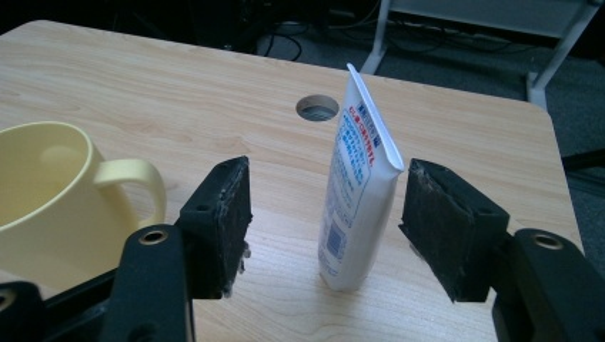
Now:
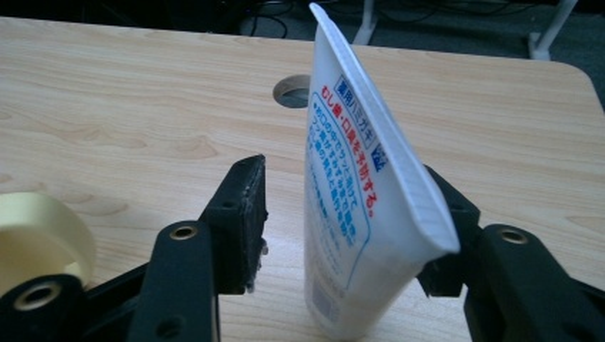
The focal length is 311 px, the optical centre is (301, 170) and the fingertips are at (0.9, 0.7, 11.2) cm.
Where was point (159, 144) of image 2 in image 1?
[202, 140]
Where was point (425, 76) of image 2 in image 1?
[420, 104]
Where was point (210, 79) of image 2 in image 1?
[244, 91]
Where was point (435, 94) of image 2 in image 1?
[427, 119]
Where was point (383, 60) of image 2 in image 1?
[387, 89]
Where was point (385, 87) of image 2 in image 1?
[387, 111]
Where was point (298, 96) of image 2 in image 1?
[316, 111]
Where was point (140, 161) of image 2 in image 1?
[187, 152]
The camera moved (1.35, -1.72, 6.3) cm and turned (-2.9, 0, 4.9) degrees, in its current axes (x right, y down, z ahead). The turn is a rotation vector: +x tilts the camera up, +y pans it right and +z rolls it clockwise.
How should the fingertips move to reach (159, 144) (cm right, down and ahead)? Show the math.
Same point in image 1: (202, 140)
Lens distortion: small
With the camera's turn undone = (202, 140) rotated by (2.9, 0, -4.9) degrees = (199, 133)
Parallax in x = 199 - 159 = 40 px
Pixels from centre = 199 - 301 = -102 px
Depth = (focal length * move right - pixels from centre * move ahead) / parallax = (311 * 1.35 - (-102) * 6.3) / 40 = (419.85 - (-642.6)) / 40 = 1062.45 / 40 = 26.6 cm
Right of the camera = (x - centre x) * depth / focal length = (159 - 301) * 26.6 / 311 = -12.1 cm
Down from the camera = (y - centre y) * depth / focal length = (144 - 170) * 26.6 / 311 = -2.2 cm
From the fingertips = (right, down, depth) - fingertips = (-12.1, -2.2, 26.6) - (0.9, 0.7, 11.2) = (-13.0, -2.9, 15.4) cm
Between the fingers? no
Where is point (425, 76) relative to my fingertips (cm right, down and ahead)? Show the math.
Same point in image 1: (420, 104)
Lens distortion: small
With the camera's turn undone = (420, 104) rotated by (2.9, 0, -4.9) degrees = (415, 77)
Parallax in x = 415 - 425 = -10 px
Pixels from centre = 415 - 301 = 114 px
Depth = (focal length * move right - pixels from centre * move ahead) / parallax = (311 * 1.35 - 114 * 6.3) / (-10) = (419.85 - 718.2) / (-10) = -298.35 / (-10) = 29.8 cm
Right of the camera: about 12.0 cm
Down from the camera: about -9.1 cm
From the fingertips = (right, down, depth) - fingertips = (12.0, -9.1, 29.8) - (0.9, 0.7, 11.2) = (11.1, -9.8, 18.6) cm
Between the fingers? no
